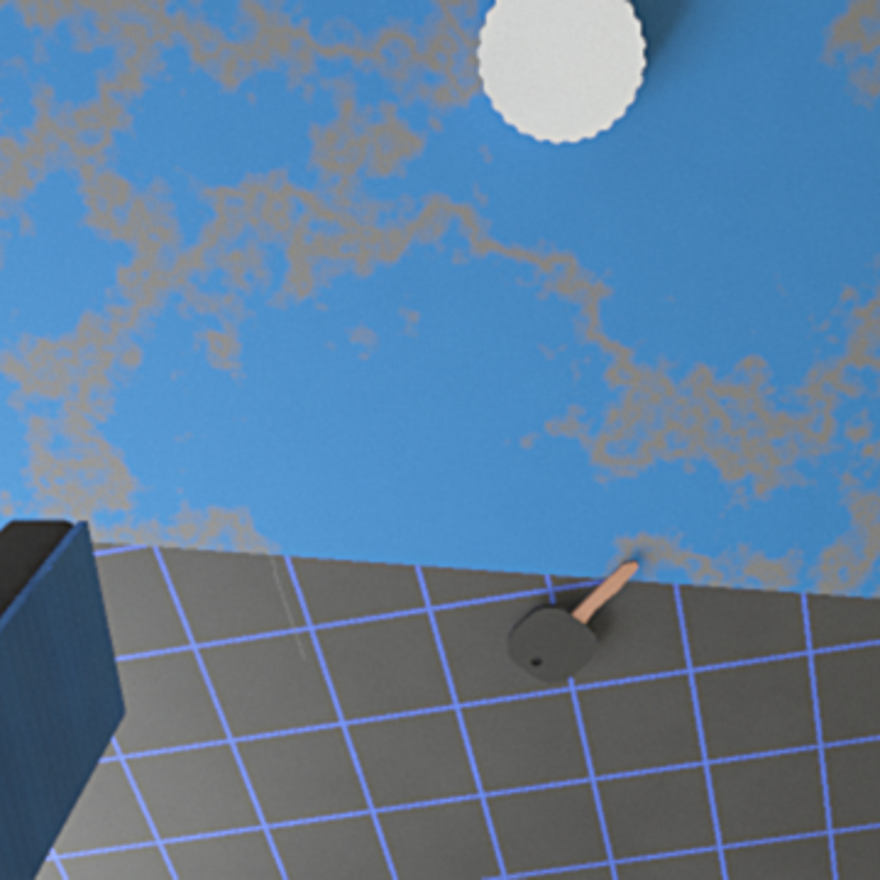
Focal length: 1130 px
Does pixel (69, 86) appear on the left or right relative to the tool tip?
left
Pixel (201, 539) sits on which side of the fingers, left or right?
left
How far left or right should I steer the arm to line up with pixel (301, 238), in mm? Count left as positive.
+76
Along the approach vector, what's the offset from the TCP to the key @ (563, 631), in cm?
22.9
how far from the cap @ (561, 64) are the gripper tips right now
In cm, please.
22.2
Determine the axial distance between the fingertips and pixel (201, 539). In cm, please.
23.1
